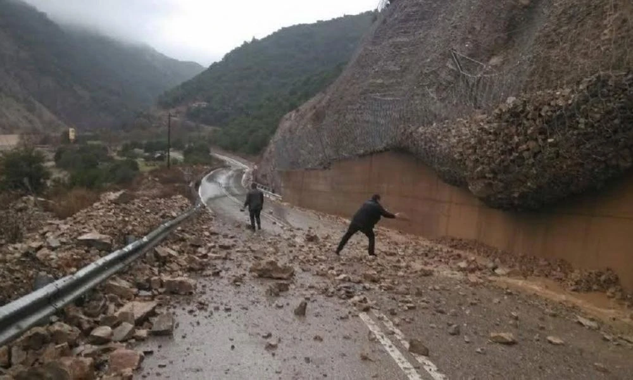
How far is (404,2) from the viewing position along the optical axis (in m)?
31.9

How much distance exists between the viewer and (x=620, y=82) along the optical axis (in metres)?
9.00

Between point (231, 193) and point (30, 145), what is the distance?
52.3 ft

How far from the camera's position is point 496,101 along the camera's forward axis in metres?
13.7

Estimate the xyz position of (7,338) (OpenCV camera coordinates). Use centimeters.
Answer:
(-220, 105, 394)

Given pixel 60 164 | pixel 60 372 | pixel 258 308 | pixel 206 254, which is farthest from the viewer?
pixel 60 164

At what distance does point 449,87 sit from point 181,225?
9477 mm

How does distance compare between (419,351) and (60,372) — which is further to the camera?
(419,351)

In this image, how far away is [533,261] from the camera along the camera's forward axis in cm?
1112

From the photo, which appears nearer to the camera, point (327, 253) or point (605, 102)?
point (605, 102)

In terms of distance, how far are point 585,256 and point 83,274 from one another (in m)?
8.22

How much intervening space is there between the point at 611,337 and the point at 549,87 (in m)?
5.98

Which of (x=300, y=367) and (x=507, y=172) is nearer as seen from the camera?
(x=300, y=367)

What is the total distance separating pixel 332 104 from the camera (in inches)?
1347

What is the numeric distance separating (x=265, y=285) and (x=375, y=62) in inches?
958

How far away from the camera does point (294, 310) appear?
7.08 metres

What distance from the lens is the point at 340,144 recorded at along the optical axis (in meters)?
26.9

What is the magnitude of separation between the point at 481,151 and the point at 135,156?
71784 mm

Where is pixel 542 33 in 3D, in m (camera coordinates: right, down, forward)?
(5.94, -4.11, 14.59)

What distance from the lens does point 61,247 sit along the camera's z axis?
8.20 meters

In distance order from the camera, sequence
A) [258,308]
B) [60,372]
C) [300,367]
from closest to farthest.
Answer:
[60,372], [300,367], [258,308]

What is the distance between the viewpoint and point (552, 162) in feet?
33.9

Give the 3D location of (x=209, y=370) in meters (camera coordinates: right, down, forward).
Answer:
(-0.91, 1.54, 4.73)
